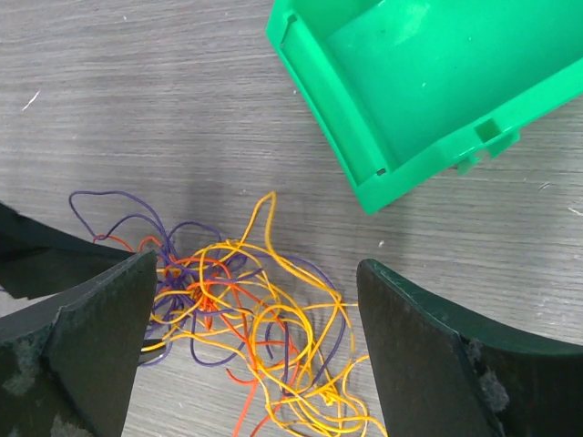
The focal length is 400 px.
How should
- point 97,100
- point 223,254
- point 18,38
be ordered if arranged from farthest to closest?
point 18,38 > point 97,100 > point 223,254

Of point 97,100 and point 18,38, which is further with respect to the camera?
point 18,38

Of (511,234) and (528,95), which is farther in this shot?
(511,234)

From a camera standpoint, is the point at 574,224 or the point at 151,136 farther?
the point at 151,136

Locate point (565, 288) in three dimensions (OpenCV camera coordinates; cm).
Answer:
(13.7, 3.5, 20.7)

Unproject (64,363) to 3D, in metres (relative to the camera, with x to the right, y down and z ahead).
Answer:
(-0.047, 0.030, 0.078)

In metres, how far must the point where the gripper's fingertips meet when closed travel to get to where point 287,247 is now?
0.103

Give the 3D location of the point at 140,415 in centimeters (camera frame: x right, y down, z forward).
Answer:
(-11.2, 14.7, 28.3)

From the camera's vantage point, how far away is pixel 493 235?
21.7cm

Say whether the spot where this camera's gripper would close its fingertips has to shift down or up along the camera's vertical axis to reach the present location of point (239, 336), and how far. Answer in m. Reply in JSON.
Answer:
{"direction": "down", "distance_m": 0.060}

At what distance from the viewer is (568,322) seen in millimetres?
207

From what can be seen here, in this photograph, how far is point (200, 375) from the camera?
26.9 cm

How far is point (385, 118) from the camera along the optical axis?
23.3cm

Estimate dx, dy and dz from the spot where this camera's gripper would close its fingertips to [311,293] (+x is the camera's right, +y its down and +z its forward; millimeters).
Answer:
(26, 29, 97)

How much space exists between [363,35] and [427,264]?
140mm

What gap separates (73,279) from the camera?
215mm

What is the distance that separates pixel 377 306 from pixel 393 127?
0.450ft

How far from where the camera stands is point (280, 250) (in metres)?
0.252

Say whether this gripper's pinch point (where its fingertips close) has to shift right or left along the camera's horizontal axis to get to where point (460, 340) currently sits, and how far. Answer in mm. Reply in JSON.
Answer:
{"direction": "right", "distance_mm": 46}

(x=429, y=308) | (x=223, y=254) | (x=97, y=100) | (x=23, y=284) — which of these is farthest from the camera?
(x=97, y=100)

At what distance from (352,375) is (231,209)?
12.9cm

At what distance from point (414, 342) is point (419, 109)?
165mm

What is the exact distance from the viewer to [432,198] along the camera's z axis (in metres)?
0.226

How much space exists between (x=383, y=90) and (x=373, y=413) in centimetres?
19.0

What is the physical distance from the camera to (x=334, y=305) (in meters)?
0.241

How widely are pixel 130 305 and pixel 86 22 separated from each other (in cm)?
28.4

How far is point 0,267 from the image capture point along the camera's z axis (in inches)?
7.15
